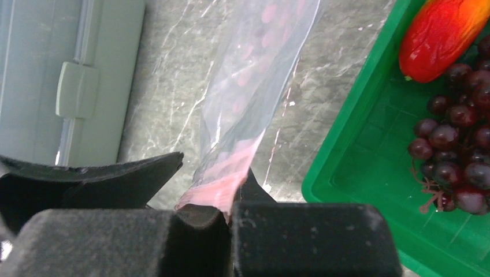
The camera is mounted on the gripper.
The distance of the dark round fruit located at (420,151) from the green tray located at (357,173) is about 8.4 cm.
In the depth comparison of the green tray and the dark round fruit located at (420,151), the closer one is the dark round fruit.
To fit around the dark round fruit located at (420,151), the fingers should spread 2.0 cm.
